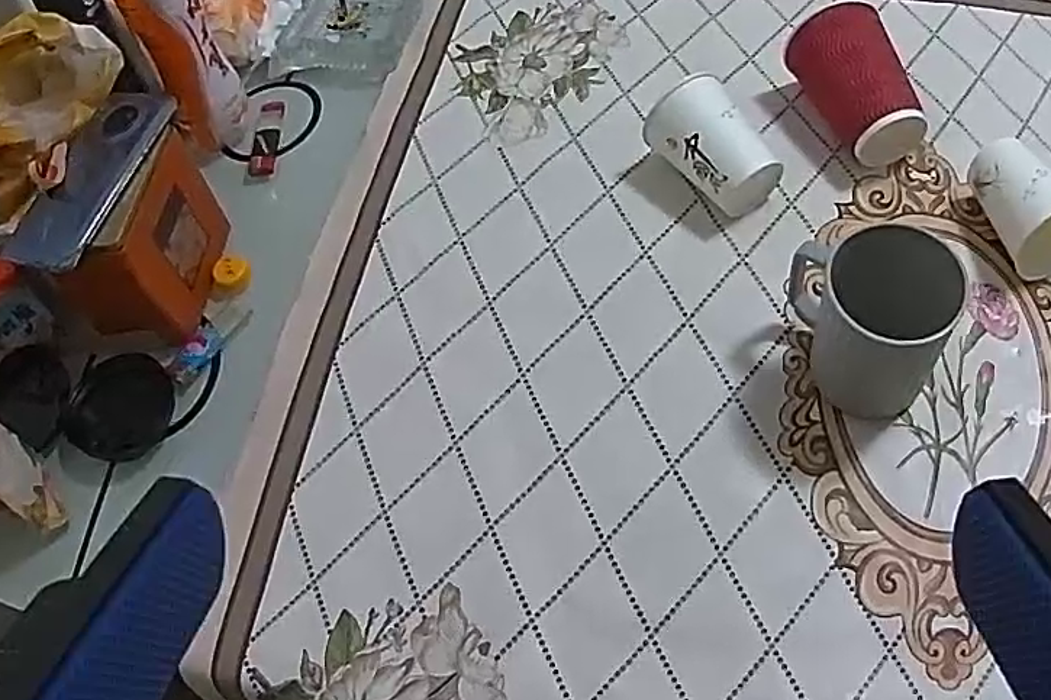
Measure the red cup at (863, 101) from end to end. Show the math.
Actual size ≈ 13.2 cm
Endpoints: (817, 11), (895, 163)
Size in the image = √((895 − 817)² + (163 − 11)²) = 171 px
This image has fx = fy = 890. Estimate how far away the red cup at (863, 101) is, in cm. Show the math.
Distance from the camera = focal length × actual size / size in the image = 890 × 13.2 / 171 = 68.7 cm
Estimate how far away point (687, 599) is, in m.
0.48
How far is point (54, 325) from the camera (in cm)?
60.8
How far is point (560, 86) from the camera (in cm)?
75.4
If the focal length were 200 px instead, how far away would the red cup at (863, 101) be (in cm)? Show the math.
Distance from the camera = focal length × actual size / size in the image = 200 × 13.2 / 171 = 15.4 cm
